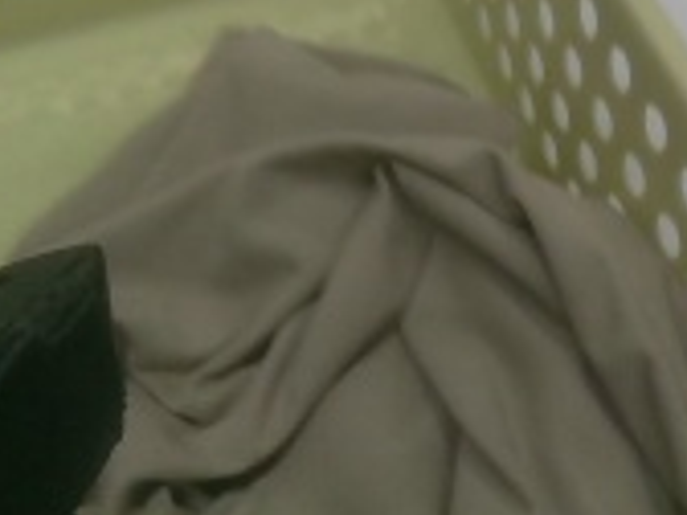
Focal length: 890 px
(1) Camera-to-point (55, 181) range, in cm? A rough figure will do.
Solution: 25
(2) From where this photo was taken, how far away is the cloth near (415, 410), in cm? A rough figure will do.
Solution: 16
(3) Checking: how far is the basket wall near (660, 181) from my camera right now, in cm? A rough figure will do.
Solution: 17
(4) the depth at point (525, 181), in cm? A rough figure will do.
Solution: 16
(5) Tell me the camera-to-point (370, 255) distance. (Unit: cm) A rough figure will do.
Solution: 17
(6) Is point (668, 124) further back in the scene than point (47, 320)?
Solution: Yep.
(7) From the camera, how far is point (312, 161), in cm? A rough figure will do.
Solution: 18
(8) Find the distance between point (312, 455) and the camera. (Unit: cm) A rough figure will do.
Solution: 16
